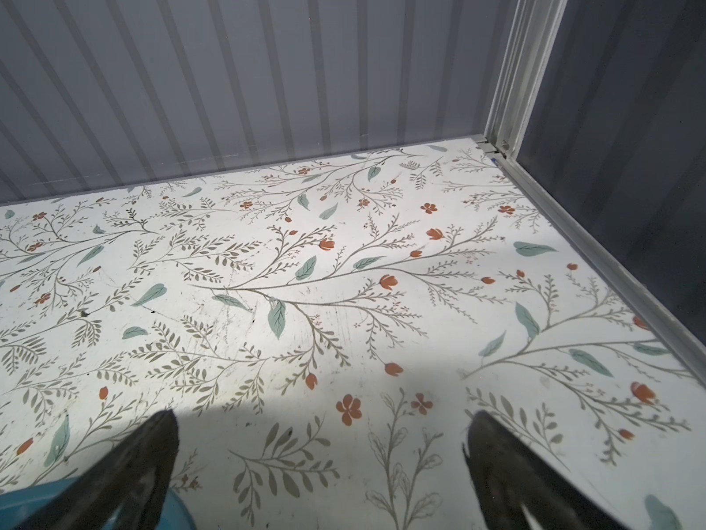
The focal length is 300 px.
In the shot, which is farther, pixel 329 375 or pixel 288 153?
pixel 288 153

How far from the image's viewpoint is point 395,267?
0.271m

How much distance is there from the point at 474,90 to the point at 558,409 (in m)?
0.386

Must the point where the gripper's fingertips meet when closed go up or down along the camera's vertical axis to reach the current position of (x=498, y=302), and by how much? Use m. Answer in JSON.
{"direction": "up", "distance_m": 0.022}

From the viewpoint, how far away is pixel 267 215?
0.334m

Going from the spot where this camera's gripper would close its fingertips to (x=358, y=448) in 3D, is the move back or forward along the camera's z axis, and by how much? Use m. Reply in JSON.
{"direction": "forward", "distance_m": 0.084}

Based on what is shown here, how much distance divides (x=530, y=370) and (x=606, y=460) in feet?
0.164

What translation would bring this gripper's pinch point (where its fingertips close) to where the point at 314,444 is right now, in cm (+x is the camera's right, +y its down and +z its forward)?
(-1.3, 5.3, 8.5)

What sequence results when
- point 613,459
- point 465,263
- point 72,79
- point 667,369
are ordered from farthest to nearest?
1. point 72,79
2. point 465,263
3. point 667,369
4. point 613,459

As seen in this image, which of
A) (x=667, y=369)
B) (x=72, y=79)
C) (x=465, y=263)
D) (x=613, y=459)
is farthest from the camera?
(x=72, y=79)

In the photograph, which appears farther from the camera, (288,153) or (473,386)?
(288,153)

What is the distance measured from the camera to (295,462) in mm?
173

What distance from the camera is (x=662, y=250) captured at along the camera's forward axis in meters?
0.280

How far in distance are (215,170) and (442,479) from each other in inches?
17.92

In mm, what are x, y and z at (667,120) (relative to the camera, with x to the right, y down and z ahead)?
(251, -109, 265)

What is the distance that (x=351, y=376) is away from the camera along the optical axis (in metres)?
0.207

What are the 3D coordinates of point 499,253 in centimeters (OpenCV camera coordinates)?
(12.7, -1.0, 27.7)

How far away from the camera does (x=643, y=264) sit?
0.967 ft

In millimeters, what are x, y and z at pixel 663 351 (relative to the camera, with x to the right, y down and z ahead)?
(197, 52, 213)

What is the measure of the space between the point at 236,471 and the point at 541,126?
1.559 ft

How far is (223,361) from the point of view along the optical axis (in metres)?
0.216

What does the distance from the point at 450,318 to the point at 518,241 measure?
0.107 metres

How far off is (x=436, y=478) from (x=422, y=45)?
420 mm

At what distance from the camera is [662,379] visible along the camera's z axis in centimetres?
20.2

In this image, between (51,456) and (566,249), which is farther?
(566,249)

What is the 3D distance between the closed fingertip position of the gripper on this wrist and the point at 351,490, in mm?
97

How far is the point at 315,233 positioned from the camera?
0.309 metres
